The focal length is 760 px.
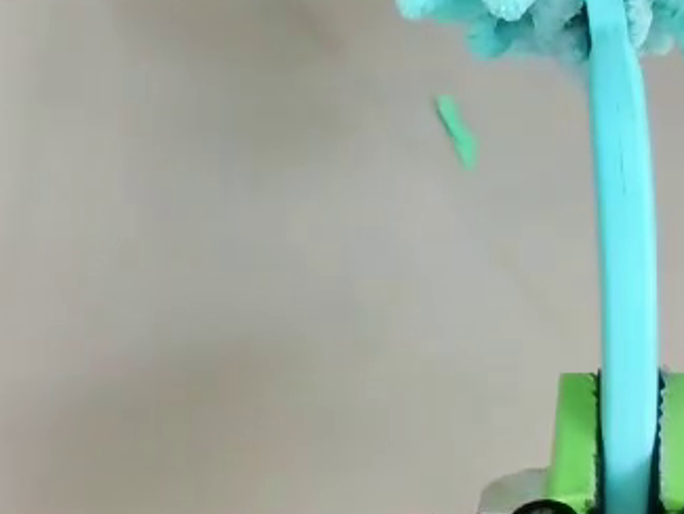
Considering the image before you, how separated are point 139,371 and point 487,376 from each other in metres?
0.18

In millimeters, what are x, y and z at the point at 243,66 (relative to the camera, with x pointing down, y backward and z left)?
(-92, -356, 47)

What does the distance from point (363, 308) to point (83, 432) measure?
14.8 cm

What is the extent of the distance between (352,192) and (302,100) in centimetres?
5.2

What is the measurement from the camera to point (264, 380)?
359 mm

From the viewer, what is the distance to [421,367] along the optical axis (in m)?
0.39

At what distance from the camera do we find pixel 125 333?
1.105 feet

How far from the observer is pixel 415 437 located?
15.09 inches

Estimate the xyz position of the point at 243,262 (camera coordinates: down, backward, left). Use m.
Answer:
(0.003, -0.356, 0.047)

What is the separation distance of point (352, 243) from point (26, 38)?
0.18 meters

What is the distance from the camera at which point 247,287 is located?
35.7cm

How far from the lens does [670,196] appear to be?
1.270 feet

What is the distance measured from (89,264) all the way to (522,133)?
23.5 centimetres

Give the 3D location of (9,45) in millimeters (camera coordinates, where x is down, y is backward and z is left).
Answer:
(-98, -319, 153)

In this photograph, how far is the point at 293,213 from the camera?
0.36 meters

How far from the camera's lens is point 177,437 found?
0.34m

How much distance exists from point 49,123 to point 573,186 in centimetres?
27.9

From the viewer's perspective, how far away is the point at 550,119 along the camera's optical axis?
16.07 inches
